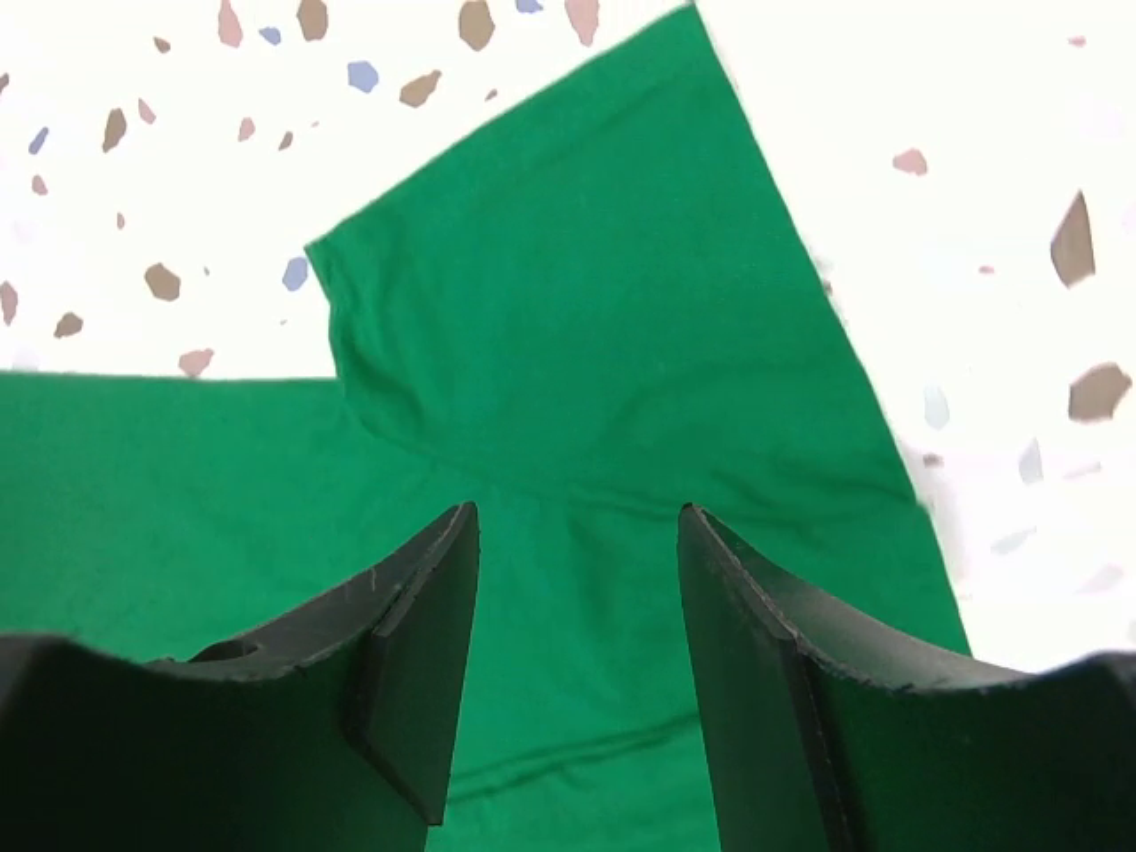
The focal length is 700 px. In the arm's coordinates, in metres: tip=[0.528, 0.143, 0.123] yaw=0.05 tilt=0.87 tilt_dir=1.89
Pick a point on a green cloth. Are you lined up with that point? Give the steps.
Green cloth: pixel (590, 341)
Going straight down, the gripper lands at: (666, 475)
Gap right in the image ≈ -0.028 m
Gap up in the image ≈ 0.047 m
Image right, in the arm's axes = (cos(yaw), sin(yaw)) = (cos(0.05), sin(0.05)) = (0.999, 0.050)
Image up, in the arm's axes = (-sin(yaw), cos(yaw)) = (-0.050, 0.999)
Move = gap right × image right + gap up × image up = -0.028 × (0.999, 0.050) + 0.047 × (-0.050, 0.999) = (-0.030, 0.046) m
Target = tip + move = (0.528, 0.143) + (-0.030, 0.046) = (0.498, 0.189) m
Length of the move = √((-0.030)² + 0.046²) = 0.055 m
Lined up (within 0.02 m)? 0.055 ≥ 0.02, so no
